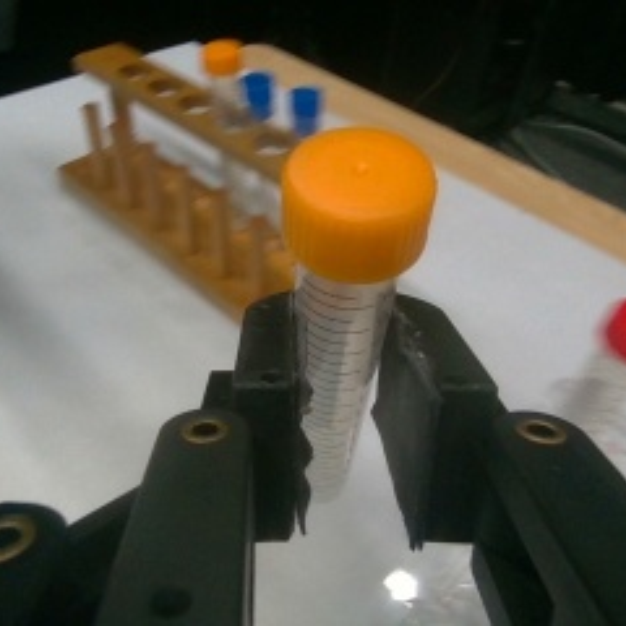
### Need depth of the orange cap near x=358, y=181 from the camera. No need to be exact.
6 centimeters

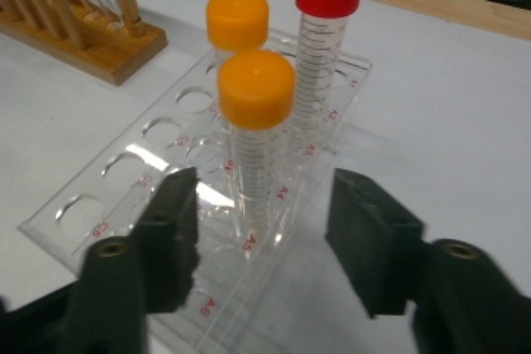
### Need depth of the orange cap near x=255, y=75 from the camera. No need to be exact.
8 centimeters

